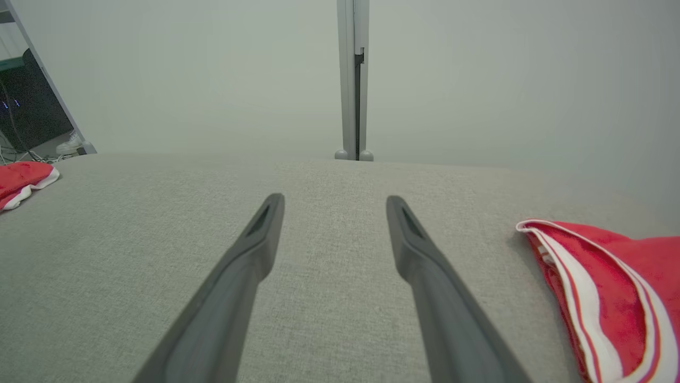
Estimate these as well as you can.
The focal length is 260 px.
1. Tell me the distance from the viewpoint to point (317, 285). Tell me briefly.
The depth at point (317, 285) is 226 millimetres.
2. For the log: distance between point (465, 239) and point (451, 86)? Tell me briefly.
As the crow flies, point (465, 239) to point (451, 86) is 444 millimetres.
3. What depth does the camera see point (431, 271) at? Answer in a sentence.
Seen from the camera, point (431, 271) lies at a depth of 72 millimetres.
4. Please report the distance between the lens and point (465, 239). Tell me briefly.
Point (465, 239) sits 265 millimetres from the camera.
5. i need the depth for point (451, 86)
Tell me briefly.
Looking through the camera, point (451, 86) is about 583 millimetres away.
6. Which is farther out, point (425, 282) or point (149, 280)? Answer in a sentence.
Comparing point (149, 280) and point (425, 282), the more distant object is point (149, 280).
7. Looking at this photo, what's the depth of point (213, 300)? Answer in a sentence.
From where the picture was taken, point (213, 300) is about 62 millimetres away.
